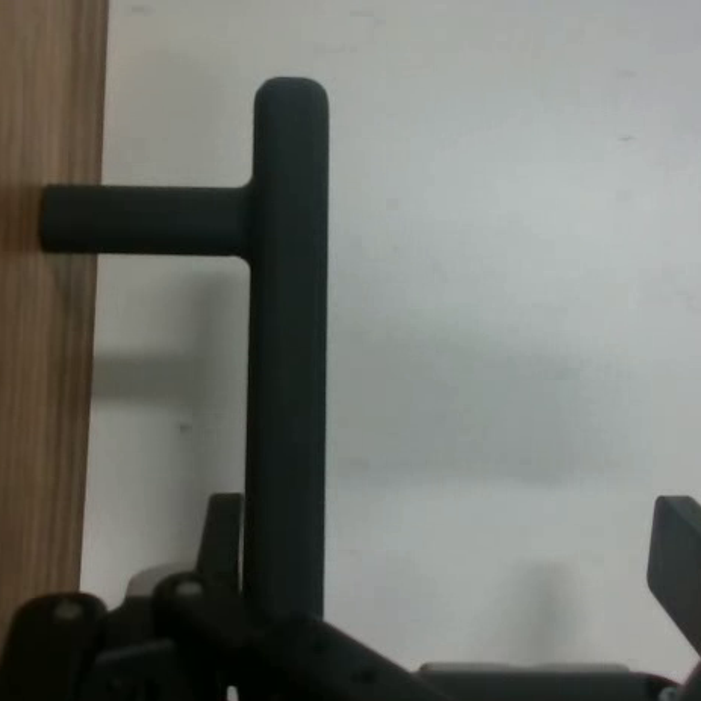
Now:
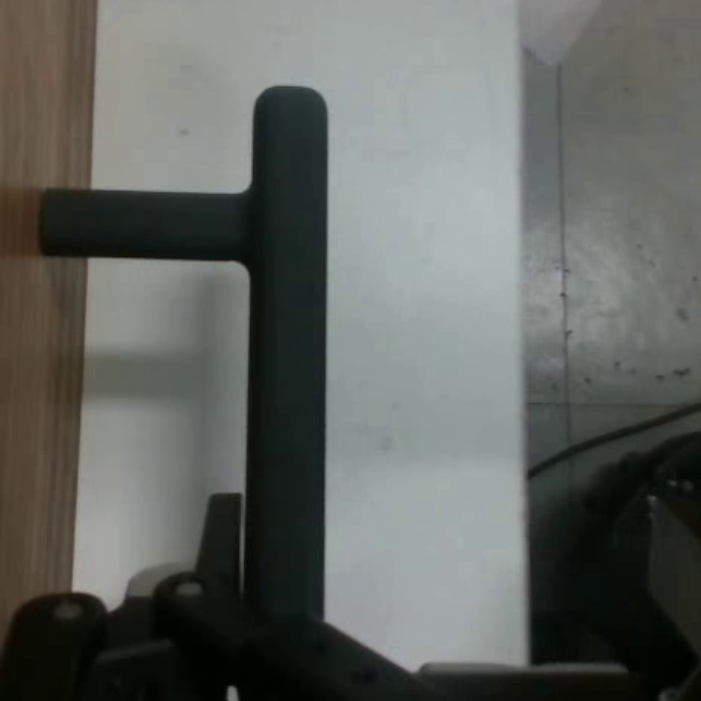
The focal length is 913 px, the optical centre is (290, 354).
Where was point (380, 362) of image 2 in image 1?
out of view
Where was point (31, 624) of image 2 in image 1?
on the gripper
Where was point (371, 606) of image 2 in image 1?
out of view
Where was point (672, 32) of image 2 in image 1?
out of view
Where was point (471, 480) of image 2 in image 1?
out of view
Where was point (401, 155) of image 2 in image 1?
out of view
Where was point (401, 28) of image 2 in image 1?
out of view
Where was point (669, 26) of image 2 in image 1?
out of view
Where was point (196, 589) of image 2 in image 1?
on the gripper
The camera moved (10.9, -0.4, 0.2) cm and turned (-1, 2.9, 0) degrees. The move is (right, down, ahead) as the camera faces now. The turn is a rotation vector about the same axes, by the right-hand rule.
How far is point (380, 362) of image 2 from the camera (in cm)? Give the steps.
In image 1: out of view, so can't triangulate
Depth ≈ 25.4 cm
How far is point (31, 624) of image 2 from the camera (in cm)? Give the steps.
In image 1: it moves with the camera, so can't triangulate
Depth ≈ 11.5 cm
